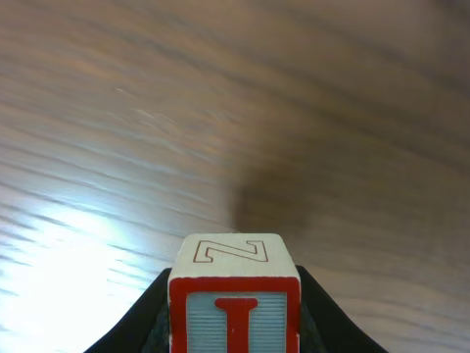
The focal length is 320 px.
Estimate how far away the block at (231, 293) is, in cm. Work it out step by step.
Physical size ≈ 3.0 cm
Edges: (167, 293), (300, 293)
Size in the image = 300 - 167 = 133 px
Depth = focal length × physical size / size in the image = 320 × 3.0 / 133 = 7.2 cm
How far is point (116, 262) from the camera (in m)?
0.128
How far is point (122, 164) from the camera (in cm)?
12.3
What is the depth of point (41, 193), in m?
0.125
